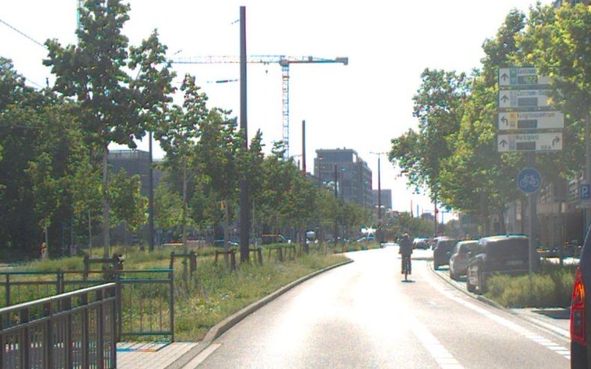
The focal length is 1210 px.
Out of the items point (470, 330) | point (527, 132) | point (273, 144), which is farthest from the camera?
point (273, 144)

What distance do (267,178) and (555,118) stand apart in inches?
813

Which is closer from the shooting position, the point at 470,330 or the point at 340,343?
the point at 340,343

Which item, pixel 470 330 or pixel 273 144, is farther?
pixel 273 144

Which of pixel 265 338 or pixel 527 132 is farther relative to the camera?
pixel 527 132

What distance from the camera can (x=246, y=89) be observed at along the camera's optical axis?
1803 inches

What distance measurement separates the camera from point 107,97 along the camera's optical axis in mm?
20076

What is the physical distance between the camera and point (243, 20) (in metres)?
46.0

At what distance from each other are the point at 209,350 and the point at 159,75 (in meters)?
6.08

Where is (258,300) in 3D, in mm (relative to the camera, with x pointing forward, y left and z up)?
(27387, 832, -2524)

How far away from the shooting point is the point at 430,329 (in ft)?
64.3

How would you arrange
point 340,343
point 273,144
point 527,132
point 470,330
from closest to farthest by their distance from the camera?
point 340,343
point 470,330
point 527,132
point 273,144

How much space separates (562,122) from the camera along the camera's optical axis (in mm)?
32157

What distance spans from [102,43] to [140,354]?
6582 mm

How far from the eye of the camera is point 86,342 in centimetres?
1096

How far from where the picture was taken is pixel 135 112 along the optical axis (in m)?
20.0

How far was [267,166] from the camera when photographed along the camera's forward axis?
5064 cm

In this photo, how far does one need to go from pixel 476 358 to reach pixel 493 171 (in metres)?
36.6

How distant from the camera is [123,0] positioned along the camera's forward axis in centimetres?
2022

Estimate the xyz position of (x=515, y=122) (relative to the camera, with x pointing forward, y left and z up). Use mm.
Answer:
(32451, -5954, 1583)

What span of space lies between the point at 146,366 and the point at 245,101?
32.7 meters

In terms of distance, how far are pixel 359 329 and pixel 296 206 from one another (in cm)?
5192

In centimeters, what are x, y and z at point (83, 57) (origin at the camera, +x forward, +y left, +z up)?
(1918, 333, 189)
